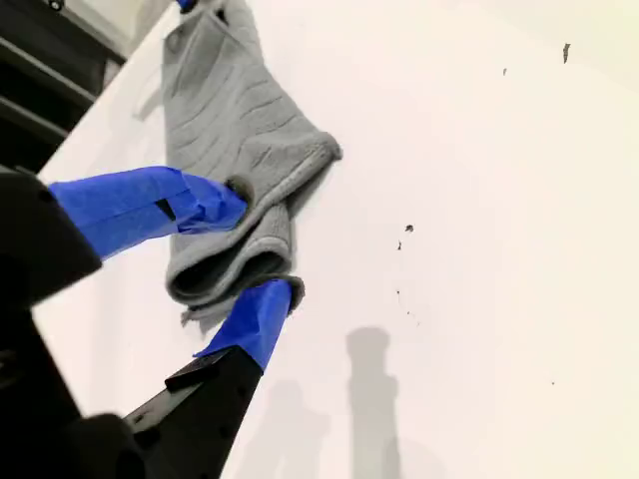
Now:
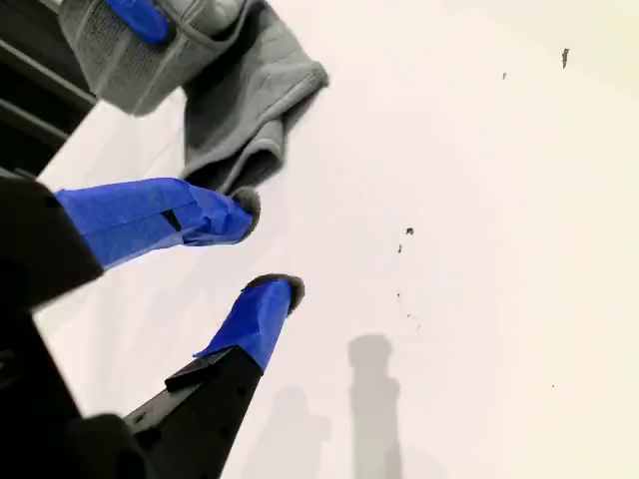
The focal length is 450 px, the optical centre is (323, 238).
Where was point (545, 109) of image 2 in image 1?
[546, 104]
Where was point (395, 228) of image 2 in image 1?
[395, 223]
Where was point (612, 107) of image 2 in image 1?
[613, 101]
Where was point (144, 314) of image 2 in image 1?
[144, 311]
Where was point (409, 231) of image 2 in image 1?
[409, 228]
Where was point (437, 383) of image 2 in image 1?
[435, 379]
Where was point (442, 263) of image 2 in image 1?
[441, 259]
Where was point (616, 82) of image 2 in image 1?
[617, 77]
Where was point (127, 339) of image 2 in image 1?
[126, 336]
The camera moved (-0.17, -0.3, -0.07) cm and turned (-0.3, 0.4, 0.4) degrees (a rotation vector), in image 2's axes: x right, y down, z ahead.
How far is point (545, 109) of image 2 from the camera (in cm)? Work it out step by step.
Same point in image 1: (546, 104)
Lens distortion: small
Without the rotation = (546, 104) rotated by (0.3, -0.4, -0.4) degrees = (542, 100)
Disparity in y = 100 - 109 = -9 px, too small to triangulate
Depth ~ 17.8 cm
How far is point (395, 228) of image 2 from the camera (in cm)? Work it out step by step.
Same point in image 1: (395, 223)
Lens distortion: small
Without the rotation = (395, 223) rotated by (0.3, -0.4, -0.4) degrees = (392, 220)
Disparity in y = 220 - 228 = -8 px, too small to triangulate
Depth ~ 20.4 cm
